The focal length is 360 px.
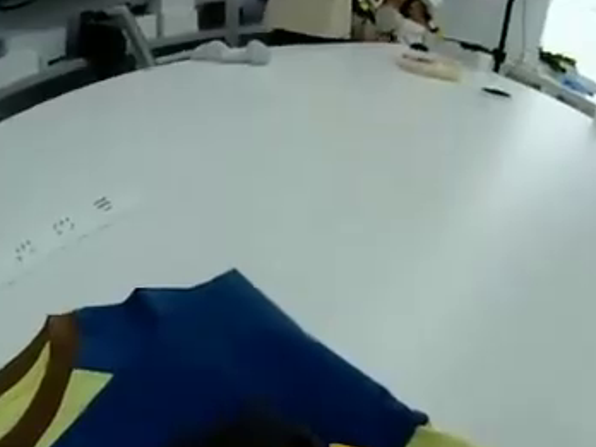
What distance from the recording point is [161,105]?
535 millimetres

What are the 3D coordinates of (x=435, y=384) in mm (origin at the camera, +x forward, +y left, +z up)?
(171, -74, -85)

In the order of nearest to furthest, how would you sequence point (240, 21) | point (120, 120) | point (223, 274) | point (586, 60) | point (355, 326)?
point (355, 326), point (223, 274), point (120, 120), point (240, 21), point (586, 60)

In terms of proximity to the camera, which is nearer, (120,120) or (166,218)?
(166,218)

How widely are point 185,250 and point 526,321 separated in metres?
0.248

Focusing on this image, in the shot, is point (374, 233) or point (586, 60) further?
point (586, 60)

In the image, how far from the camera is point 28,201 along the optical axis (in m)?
0.304

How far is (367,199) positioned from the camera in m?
0.321

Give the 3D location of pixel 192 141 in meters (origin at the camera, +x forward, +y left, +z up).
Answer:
(0.409, 0.123, 0.099)

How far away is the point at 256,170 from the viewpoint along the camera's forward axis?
1.158 feet

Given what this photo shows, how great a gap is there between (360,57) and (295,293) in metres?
1.002

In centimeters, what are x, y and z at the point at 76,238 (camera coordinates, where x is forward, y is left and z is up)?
(25.6, 18.0, -0.5)

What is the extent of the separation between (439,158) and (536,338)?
272 mm

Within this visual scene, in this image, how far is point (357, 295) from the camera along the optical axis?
0.224m

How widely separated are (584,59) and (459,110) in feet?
14.363

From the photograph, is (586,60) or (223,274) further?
(586,60)

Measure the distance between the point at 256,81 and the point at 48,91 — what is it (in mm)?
1655

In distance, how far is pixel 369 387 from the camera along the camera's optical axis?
0.159 meters

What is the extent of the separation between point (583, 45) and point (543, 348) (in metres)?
4.925

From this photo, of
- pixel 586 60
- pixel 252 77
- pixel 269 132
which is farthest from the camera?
pixel 586 60

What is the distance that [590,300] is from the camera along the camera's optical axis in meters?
0.233

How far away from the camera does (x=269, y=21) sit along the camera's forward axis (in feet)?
3.918

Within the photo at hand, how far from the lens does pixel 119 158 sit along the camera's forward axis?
0.375 meters
